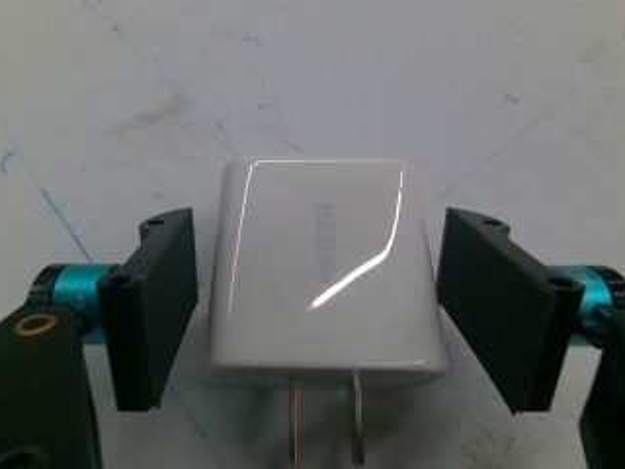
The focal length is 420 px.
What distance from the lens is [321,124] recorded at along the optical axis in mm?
139

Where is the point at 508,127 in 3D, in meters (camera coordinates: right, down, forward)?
(0.064, -0.035, 0.145)

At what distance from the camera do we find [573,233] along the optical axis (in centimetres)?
12.5

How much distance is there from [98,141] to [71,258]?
41mm

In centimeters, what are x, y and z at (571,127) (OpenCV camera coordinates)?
(8.6, -3.6, 14.7)

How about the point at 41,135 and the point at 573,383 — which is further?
the point at 41,135

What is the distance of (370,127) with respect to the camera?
139mm

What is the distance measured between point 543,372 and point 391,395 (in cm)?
3.9

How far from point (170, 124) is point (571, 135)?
13.1cm

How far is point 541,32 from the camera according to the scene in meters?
0.175

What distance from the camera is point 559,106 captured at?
15.2cm

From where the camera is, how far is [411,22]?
0.558 ft

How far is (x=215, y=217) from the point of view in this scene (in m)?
0.118

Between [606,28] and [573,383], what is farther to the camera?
[606,28]

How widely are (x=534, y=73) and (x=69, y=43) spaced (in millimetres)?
172

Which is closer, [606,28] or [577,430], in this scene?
[577,430]

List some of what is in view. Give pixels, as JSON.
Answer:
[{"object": "white plug-in charger", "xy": [321, 272]}]

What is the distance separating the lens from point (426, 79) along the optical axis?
15.3cm
